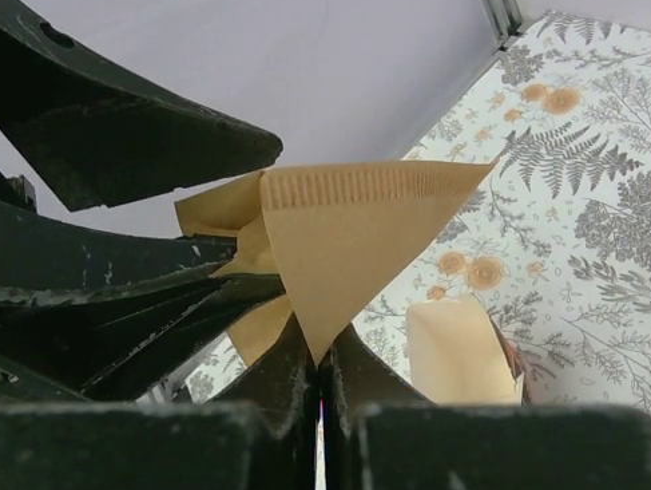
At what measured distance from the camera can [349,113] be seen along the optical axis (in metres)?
0.715

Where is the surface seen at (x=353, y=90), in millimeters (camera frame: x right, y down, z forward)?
(38, -206, 702)

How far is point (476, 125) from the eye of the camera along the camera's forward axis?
67.2 cm

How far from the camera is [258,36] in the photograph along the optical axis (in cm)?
60.2

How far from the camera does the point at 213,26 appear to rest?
57.1 cm

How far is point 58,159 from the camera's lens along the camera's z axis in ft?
0.528

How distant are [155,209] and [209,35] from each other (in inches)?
8.32

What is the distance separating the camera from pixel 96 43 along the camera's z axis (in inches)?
20.53

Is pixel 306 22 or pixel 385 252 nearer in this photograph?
pixel 385 252

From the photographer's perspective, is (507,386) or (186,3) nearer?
(507,386)

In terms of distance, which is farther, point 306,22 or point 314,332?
point 306,22

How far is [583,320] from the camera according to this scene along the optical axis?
0.474 metres

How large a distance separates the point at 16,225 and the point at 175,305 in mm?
55

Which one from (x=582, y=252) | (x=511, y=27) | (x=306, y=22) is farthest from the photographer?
(x=511, y=27)

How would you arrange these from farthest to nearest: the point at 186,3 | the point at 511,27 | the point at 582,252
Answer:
the point at 511,27 > the point at 186,3 > the point at 582,252

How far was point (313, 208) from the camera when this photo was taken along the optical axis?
105mm

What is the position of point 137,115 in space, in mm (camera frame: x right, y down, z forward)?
(-56, -38, 155)

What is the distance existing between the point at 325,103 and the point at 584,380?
0.447 meters

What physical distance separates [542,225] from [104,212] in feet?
1.591

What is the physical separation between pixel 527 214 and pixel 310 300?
1.661ft

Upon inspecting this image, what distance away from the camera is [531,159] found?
1.959ft

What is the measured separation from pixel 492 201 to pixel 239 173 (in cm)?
46.1

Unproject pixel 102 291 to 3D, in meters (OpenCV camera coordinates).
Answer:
(-0.045, 0.009, 0.105)
